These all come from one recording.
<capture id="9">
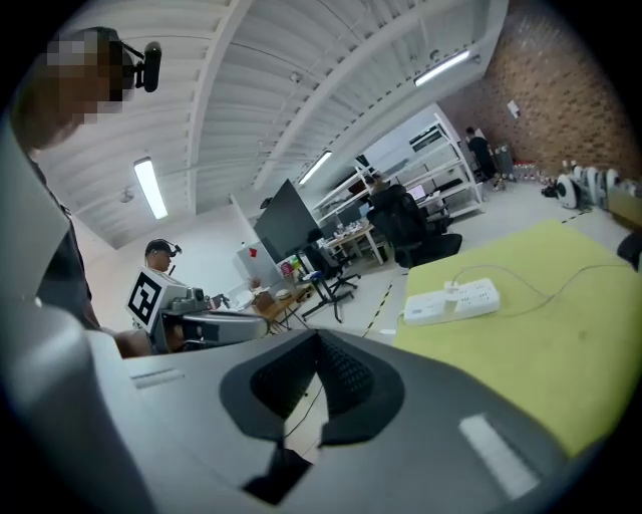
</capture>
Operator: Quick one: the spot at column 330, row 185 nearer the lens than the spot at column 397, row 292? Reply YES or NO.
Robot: NO
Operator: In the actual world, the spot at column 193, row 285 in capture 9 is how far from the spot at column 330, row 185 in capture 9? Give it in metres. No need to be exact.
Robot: 4.8 m or so.
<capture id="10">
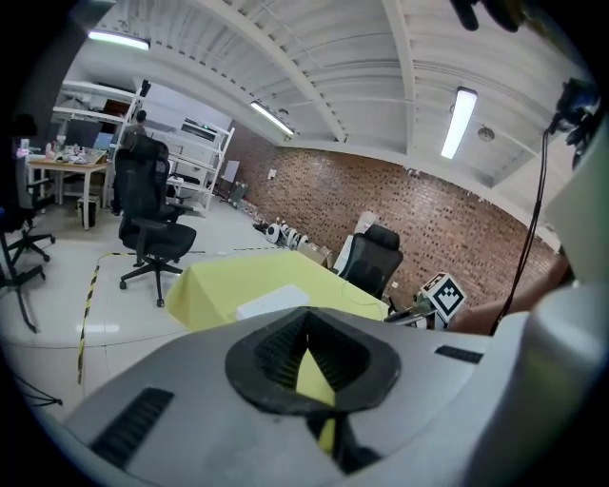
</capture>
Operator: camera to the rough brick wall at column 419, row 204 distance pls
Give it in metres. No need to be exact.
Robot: 2.0 m from the camera.
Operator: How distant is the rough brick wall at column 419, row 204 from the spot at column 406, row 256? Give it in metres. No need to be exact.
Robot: Best guess: 0.9 m.
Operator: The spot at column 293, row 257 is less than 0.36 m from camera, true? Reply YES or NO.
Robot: NO
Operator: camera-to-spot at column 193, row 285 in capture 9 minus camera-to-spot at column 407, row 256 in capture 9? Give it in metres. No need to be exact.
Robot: by 1.1 m
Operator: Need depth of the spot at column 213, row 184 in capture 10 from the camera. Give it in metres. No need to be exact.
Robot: Roughly 2.5 m.
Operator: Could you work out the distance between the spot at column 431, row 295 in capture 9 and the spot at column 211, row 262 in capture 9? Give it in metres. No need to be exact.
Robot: It comes to 3.2 m.
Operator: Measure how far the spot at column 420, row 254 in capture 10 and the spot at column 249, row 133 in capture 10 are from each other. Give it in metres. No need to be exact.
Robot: Around 6.8 m.
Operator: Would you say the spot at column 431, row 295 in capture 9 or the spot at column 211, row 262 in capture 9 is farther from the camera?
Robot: The spot at column 211, row 262 in capture 9 is farther.
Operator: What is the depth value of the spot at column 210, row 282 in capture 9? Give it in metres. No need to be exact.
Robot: I'd say 2.4 m.
